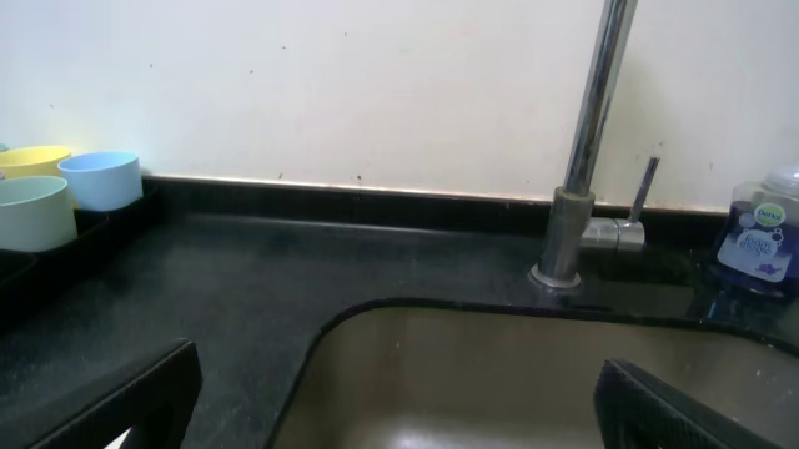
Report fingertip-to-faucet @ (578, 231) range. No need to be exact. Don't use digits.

three hundred twenty-two millimetres

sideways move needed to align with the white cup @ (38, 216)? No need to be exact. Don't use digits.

left by three hundred thirty millimetres

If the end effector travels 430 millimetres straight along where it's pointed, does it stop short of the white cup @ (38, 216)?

no

